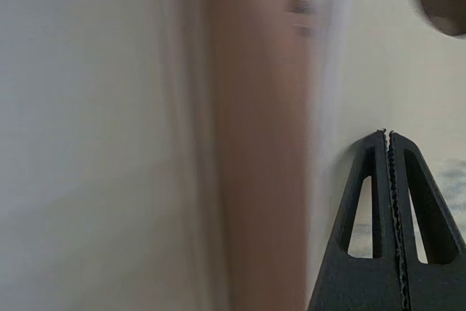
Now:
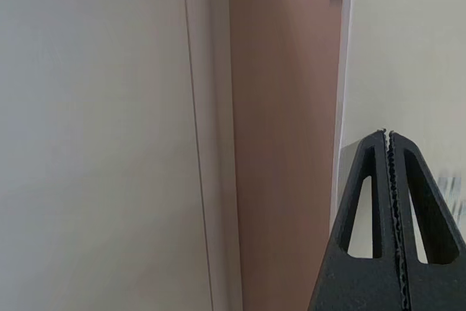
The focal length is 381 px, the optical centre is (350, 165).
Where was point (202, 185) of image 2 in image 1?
[185, 189]
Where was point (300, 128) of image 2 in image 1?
[280, 130]
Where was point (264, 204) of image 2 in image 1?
[247, 204]
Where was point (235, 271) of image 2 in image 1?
[221, 269]
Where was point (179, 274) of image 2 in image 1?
[166, 276]
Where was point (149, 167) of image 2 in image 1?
[130, 174]
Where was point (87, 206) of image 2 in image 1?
[70, 216]
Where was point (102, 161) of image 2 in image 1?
[83, 171]
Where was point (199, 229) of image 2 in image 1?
[183, 232]
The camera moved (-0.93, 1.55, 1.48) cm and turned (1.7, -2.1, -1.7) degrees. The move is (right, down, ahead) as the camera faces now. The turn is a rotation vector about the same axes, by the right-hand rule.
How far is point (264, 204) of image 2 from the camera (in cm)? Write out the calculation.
Same point in image 1: (247, 204)
Lens distortion: small
Without the rotation = (247, 204) rotated by (-1.7, 2.1, 1.7) degrees = (260, 212)
Shift in y = 212 - 204 = 8 px, too small to triangulate
Estimated depth ≈ 64.2 cm
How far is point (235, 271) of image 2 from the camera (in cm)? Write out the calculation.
Same point in image 1: (221, 269)
Lens distortion: small
Without the rotation = (221, 269) rotated by (-1.7, 2.1, 1.7) degrees = (232, 276)
Shift in y = 276 - 271 = 5 px, too small to triangulate
Estimated depth ≈ 71.4 cm
